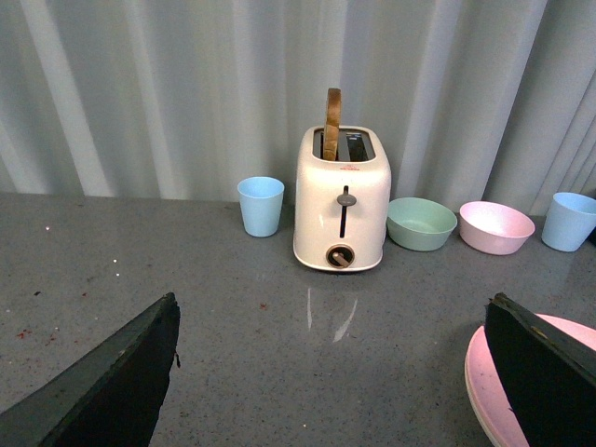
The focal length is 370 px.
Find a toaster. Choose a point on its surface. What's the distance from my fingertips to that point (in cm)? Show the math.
Where the fingertips would meet: at (330, 307), depth: about 10.2 cm
Toaster: at (342, 195), depth: about 47.0 cm
Forward = object depth - fingertip depth = 47.0 - 10.2 = 36.8 cm
Right of the fingertips: about 4.7 cm
Down from the fingertips: about -6.4 cm
Distance = sqrt(forward^2 + right^2 + down^2) = sqrt(36.8^2 + 4.7^2 + (-6.4)^2) = 37.6 cm
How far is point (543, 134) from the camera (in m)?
0.632
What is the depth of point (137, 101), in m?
0.657
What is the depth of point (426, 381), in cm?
40.7
